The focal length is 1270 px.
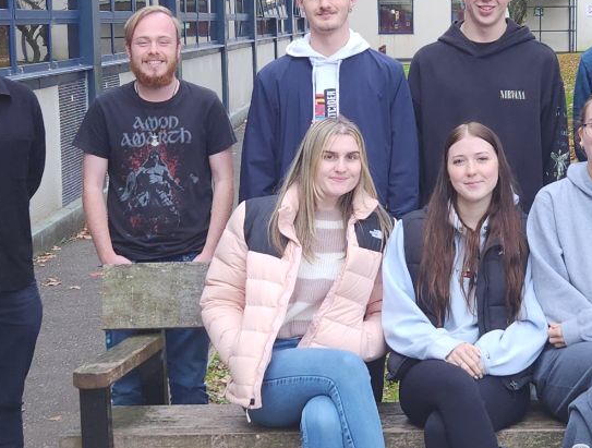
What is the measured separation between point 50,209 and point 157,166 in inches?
294

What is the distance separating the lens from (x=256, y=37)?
28473mm

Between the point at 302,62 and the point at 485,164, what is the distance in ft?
3.63

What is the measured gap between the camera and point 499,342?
4121mm

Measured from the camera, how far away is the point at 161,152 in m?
4.92

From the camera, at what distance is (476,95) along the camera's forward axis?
4900mm

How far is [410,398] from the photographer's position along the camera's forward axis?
4065 millimetres

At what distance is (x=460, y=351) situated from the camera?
4.08 metres

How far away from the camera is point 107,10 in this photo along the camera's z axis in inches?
591

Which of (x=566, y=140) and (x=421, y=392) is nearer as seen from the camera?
(x=421, y=392)

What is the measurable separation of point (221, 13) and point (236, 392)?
19674mm

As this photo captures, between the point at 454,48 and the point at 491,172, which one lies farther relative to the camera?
the point at 454,48

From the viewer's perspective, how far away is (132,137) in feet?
16.1

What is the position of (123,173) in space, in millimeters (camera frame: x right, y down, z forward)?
(-658, -192, 4934)

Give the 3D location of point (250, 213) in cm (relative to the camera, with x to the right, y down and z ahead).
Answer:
(-16, -4, 441)

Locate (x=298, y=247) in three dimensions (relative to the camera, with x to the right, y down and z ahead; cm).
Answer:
(1, 8, 429)

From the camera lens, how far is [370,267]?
14.2 ft

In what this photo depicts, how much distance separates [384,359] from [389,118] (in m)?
0.96

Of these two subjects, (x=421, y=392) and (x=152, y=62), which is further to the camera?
(x=152, y=62)

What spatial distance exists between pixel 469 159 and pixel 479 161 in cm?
4

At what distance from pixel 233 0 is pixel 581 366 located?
2215 cm
